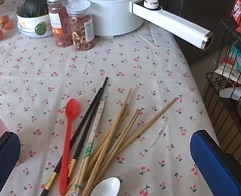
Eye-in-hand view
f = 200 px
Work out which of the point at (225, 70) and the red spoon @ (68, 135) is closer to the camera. Pretty sure it's the red spoon @ (68, 135).
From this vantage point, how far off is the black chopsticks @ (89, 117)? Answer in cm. Approximately 36.8 cm.
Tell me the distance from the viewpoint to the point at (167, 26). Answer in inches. 16.3 in, roughly.
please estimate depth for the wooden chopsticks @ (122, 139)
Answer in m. Around 0.338 m.
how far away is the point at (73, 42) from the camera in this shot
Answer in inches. 19.4 in from the camera.
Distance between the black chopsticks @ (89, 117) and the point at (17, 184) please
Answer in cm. About 17.6 cm, straight-line.
